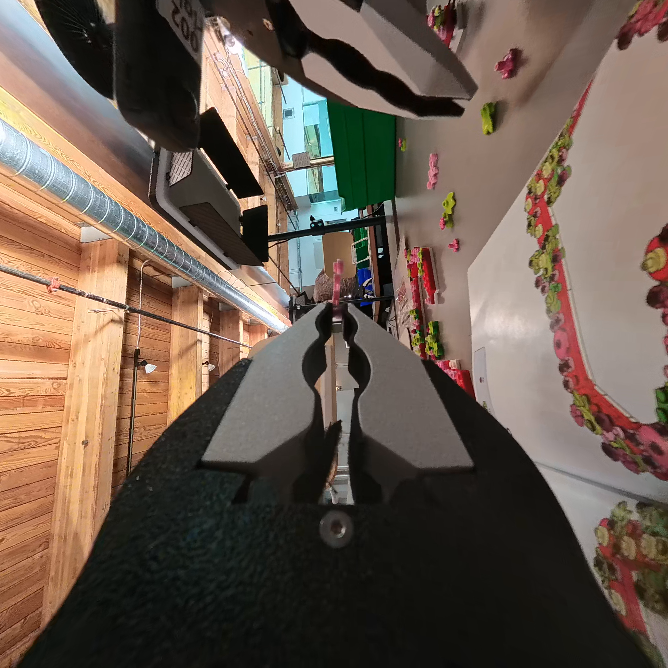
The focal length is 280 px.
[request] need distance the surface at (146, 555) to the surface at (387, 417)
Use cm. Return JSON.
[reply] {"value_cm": 5.6}
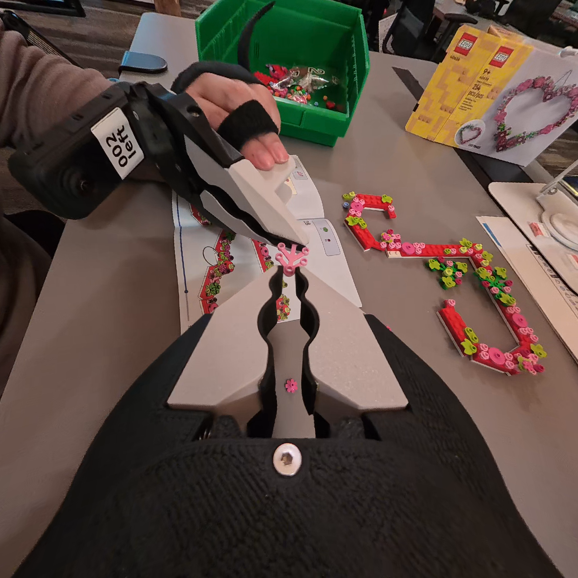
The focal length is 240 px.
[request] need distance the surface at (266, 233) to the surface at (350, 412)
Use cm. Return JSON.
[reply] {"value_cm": 13.0}
